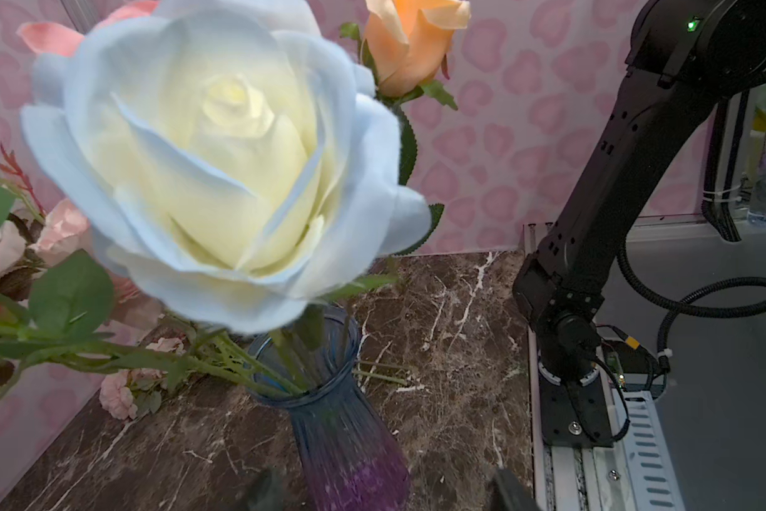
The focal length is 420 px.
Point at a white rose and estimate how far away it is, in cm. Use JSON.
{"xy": [208, 129], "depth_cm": 8.3}
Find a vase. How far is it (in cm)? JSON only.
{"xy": [354, 463], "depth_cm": 38.1}
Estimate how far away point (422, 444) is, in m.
0.50
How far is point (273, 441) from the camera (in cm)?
55.5
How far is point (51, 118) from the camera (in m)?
0.08
